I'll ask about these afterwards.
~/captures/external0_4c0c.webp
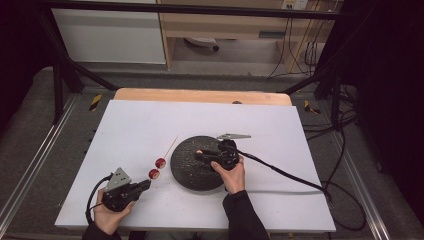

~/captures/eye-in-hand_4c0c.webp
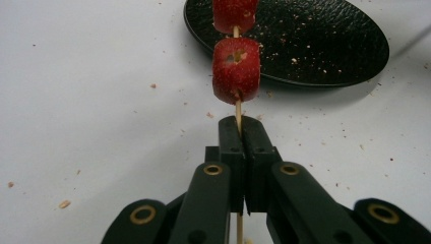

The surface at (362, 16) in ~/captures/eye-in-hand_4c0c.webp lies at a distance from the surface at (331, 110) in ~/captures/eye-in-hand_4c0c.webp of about 146 mm.
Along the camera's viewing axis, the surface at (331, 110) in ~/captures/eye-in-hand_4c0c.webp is 185 mm out.
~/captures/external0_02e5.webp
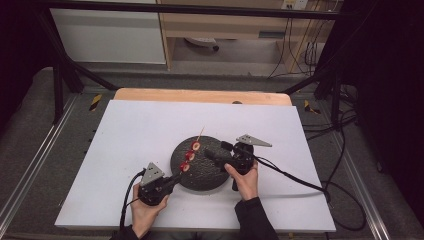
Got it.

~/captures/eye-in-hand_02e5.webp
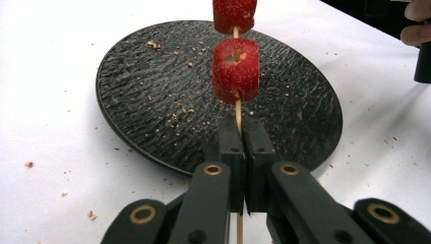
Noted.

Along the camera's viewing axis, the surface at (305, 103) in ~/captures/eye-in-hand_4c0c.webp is 187 mm out.
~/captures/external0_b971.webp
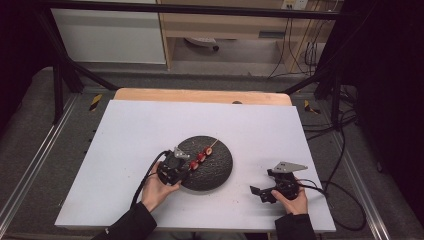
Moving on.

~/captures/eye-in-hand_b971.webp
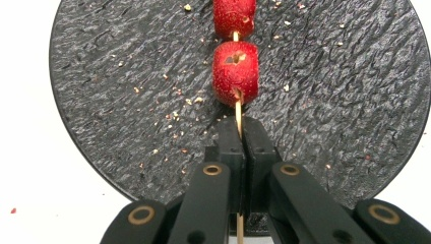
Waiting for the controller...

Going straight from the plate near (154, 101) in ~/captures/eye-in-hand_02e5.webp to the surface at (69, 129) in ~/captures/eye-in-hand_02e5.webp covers 63 mm.
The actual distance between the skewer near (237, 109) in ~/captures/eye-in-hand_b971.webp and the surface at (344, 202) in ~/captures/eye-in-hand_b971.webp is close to 64 mm.
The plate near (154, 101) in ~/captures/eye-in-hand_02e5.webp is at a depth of 173 mm.
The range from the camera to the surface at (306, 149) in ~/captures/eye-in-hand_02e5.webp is 159 mm.
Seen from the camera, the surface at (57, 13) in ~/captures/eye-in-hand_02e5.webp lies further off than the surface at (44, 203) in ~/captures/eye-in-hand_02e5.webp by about 135 mm.
